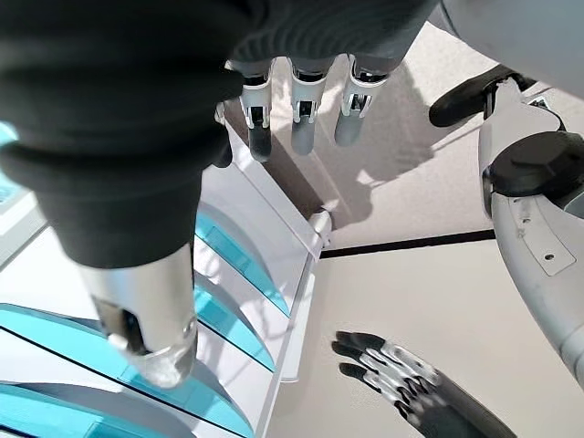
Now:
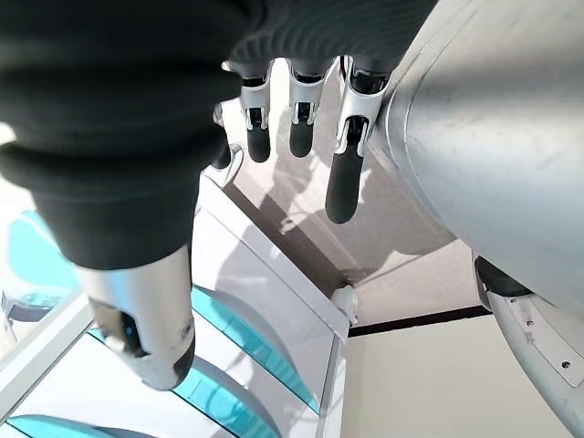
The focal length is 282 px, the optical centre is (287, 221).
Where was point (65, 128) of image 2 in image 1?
on the gripper
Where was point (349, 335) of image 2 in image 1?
[321, 256]
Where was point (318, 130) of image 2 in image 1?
hidden
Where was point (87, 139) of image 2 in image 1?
on the gripper
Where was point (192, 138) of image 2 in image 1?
on the gripper
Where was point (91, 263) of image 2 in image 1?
on the gripper
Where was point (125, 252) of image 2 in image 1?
on the gripper
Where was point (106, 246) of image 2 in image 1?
on the gripper
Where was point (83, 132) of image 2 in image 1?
on the gripper
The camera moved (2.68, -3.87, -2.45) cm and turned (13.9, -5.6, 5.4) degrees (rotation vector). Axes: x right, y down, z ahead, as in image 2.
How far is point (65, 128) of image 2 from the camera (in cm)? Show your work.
Match in image 1: it moves with the camera, so can't triangulate
Depth by eye ≈ 4.2 cm
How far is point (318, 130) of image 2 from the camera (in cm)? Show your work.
Match in image 1: hidden, so can't triangulate
Depth by eye ≈ 73.9 cm
